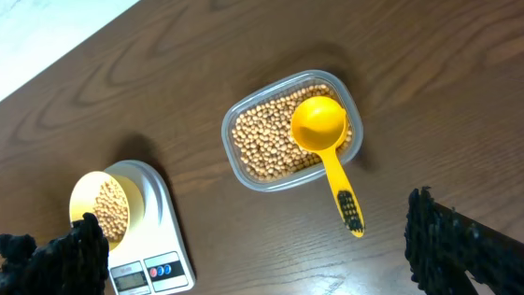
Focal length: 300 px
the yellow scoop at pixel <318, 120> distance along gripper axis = 26.1 cm.
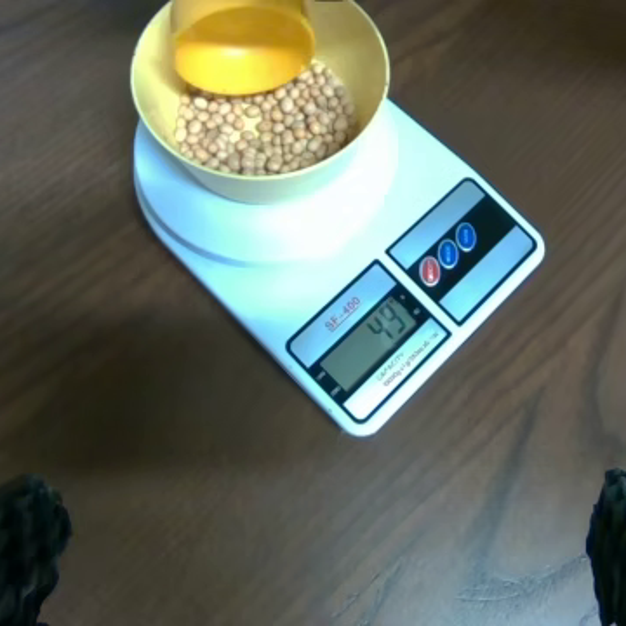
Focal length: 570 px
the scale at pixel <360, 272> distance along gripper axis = 20.2 cm.
